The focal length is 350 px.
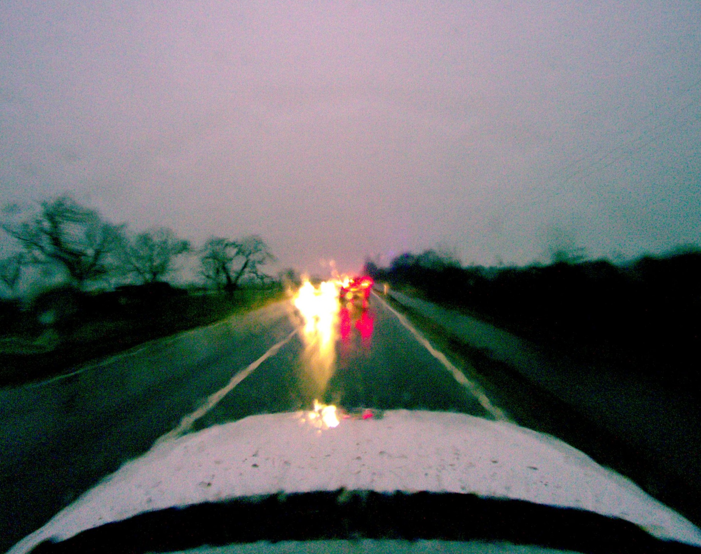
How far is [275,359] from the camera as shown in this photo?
6.78m

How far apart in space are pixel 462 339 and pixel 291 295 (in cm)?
2367

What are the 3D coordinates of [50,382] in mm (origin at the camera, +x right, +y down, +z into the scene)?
(-5084, 1767, 6043)

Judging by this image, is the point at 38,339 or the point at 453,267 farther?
the point at 453,267

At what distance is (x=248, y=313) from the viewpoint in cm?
1713

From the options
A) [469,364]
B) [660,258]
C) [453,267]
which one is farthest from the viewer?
[660,258]

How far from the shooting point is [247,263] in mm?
43377

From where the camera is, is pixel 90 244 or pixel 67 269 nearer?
pixel 67 269

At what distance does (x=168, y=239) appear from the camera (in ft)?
137

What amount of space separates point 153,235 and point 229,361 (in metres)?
40.5

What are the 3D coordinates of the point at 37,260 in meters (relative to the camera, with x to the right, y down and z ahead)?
(-26.20, -1.38, 29.87)

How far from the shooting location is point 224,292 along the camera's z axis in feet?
82.0

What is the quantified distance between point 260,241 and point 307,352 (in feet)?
118

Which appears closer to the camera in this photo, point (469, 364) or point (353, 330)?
point (469, 364)

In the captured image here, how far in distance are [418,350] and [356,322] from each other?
11.7 meters

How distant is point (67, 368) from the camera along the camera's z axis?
7511 millimetres

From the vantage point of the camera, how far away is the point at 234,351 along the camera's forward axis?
7562 millimetres

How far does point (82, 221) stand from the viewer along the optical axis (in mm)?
30858

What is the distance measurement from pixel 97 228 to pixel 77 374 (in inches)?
1323

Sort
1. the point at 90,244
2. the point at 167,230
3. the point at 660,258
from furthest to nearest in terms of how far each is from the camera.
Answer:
1. the point at 167,230
2. the point at 90,244
3. the point at 660,258

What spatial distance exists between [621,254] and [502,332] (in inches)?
153

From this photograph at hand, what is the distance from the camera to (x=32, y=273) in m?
27.7

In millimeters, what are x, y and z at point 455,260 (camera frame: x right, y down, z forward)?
(7324, -1132, 24438)
